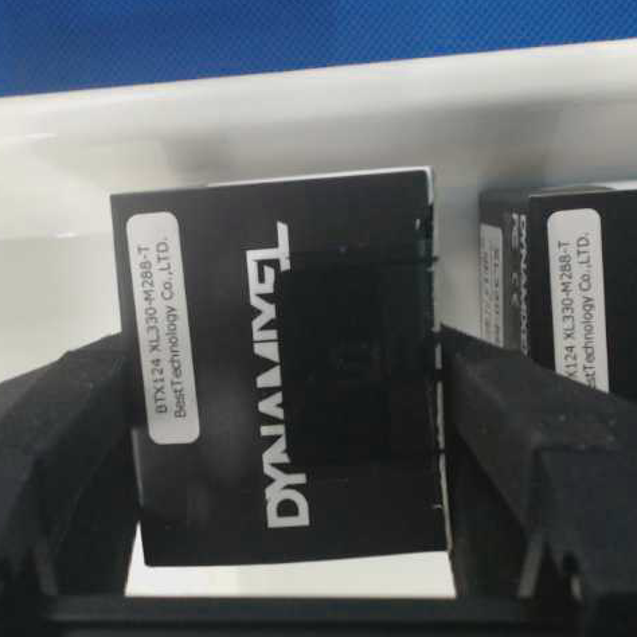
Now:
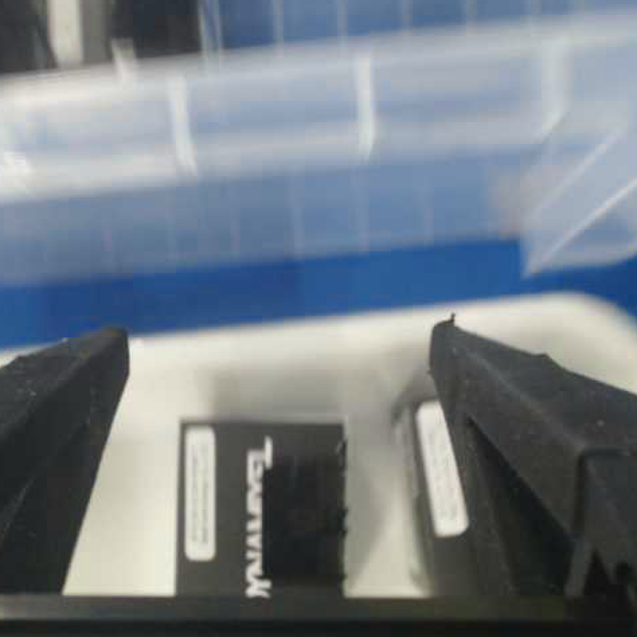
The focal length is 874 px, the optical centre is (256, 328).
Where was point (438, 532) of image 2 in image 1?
hidden
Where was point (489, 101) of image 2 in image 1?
out of view
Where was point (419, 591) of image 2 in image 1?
hidden
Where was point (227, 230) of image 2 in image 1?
out of view
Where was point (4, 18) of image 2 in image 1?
out of view
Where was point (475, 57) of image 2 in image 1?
out of view
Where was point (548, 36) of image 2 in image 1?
out of view
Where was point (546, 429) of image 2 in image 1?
on the gripper
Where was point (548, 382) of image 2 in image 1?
on the gripper
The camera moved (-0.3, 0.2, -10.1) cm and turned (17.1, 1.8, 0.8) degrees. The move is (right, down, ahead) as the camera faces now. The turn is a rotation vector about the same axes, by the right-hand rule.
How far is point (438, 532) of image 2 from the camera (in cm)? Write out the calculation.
Match in image 1: hidden, so can't triangulate
Estimated depth ≈ 23.9 cm
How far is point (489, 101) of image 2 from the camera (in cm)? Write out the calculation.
Match in image 1: out of view, so can't triangulate
Estimated depth ≈ 14.3 cm
